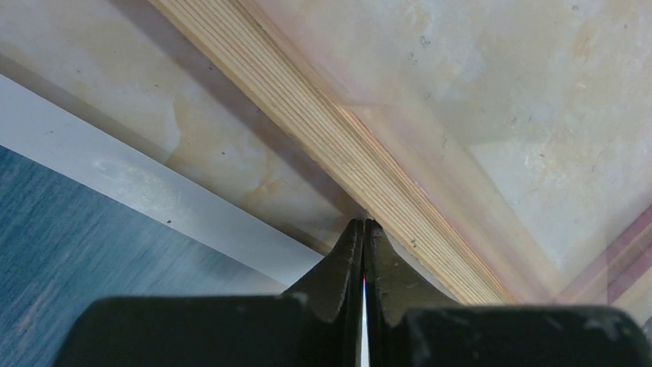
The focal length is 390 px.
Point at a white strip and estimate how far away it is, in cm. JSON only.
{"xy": [22, 122], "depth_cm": 10.1}
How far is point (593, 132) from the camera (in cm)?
18.1
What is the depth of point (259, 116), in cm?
12.4
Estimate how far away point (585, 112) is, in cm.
17.4
